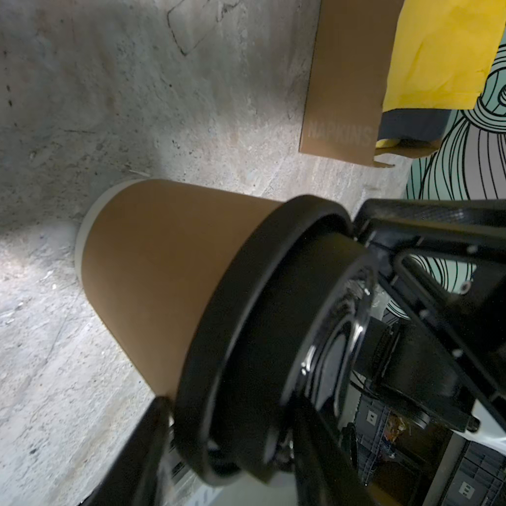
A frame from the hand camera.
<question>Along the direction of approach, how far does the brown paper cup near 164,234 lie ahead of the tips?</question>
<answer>approximately 0.032 m</answer>
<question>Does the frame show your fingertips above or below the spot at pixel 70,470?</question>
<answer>above</answer>
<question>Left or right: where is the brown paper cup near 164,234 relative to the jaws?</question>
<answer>left</answer>
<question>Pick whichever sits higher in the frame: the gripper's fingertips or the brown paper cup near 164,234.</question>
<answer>the brown paper cup near 164,234</answer>
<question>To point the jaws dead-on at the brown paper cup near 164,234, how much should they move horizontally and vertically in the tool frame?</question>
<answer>left 0.018 m, up 0.037 m</answer>
